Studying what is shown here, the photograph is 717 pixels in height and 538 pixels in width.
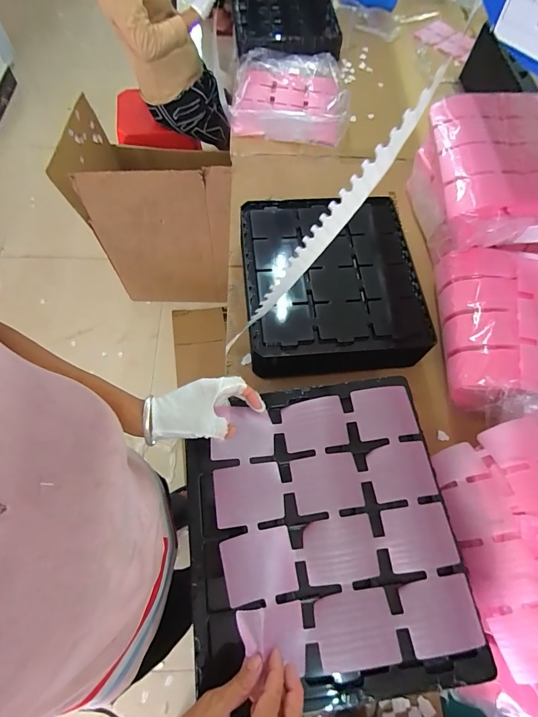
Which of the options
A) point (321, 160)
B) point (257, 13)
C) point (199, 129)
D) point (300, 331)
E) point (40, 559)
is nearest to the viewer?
point (40, 559)

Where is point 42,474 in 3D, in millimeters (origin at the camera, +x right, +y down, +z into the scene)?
(-154, 79, 255)

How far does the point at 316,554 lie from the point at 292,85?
129.5 centimetres

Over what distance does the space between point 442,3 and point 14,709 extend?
6.909ft

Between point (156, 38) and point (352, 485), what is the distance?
54.14 inches

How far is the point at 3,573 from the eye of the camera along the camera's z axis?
21.7 centimetres

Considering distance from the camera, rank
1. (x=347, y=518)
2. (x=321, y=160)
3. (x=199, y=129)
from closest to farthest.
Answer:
(x=347, y=518) → (x=321, y=160) → (x=199, y=129)

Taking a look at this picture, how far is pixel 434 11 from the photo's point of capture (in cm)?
140.0

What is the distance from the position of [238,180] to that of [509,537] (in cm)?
96.3

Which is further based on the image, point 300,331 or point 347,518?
point 300,331

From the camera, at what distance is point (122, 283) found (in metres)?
1.58

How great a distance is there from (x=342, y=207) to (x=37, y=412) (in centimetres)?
37.3

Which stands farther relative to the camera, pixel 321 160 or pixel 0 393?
pixel 321 160

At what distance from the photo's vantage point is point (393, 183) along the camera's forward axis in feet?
3.71

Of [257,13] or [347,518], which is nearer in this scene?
[347,518]

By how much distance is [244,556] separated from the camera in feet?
1.49

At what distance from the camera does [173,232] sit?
1.28 metres

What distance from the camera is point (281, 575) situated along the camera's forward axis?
1.457 ft

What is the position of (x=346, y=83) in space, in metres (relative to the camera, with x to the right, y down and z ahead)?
(0.253, -0.896, 1.222)

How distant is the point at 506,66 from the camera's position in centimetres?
105.5

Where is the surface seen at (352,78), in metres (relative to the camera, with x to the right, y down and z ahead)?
(0.274, -0.920, 1.232)

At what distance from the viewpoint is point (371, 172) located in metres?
0.40

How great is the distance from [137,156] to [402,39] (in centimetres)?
103.5
